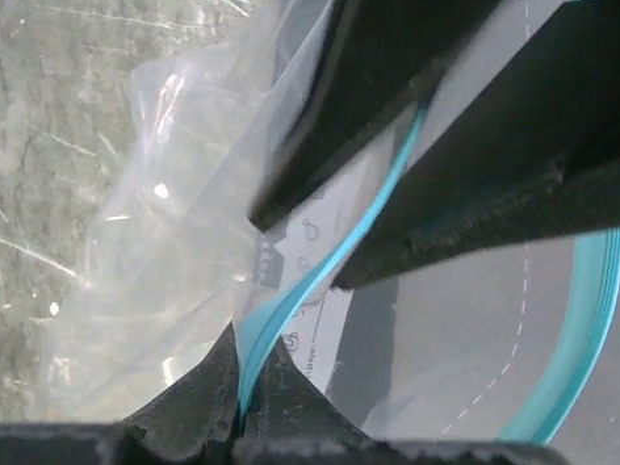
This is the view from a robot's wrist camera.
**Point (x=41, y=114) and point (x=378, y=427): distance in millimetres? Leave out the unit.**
335

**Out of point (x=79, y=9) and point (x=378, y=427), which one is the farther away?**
point (x=378, y=427)

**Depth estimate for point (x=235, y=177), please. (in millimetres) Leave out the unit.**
415

